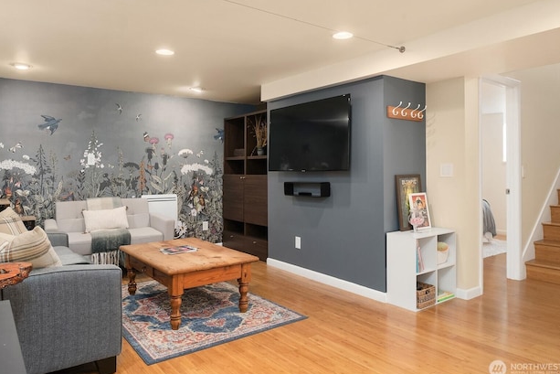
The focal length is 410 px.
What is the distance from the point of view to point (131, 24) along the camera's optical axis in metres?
2.95

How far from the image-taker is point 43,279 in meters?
2.13

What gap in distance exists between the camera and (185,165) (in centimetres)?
586

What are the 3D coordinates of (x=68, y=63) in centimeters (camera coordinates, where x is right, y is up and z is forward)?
(-209, 122, 403)

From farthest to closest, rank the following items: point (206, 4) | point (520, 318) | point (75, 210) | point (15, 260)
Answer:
point (75, 210) → point (520, 318) → point (206, 4) → point (15, 260)

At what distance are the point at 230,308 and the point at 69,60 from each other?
2.80 m

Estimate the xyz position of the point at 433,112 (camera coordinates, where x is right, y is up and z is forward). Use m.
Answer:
(1.49, 0.72, 3.93)

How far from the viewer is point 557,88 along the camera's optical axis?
493 cm

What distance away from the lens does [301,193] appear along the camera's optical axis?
4.42 meters

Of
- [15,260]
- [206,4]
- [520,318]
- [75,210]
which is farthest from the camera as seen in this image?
[75,210]

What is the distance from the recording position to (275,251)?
501 centimetres

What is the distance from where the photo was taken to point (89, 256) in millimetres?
4366

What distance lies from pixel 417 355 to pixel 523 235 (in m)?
2.63

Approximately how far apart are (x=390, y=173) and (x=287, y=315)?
1557 mm

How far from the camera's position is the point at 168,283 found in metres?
3.01

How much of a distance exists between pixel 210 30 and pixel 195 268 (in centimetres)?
178

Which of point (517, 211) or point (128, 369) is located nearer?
point (128, 369)

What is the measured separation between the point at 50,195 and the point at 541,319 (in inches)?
205

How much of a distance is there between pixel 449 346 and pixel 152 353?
1.97m

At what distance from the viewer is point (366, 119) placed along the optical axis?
12.5 ft

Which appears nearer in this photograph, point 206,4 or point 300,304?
point 206,4

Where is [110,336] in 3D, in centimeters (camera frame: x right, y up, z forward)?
(-97, -86, 233)
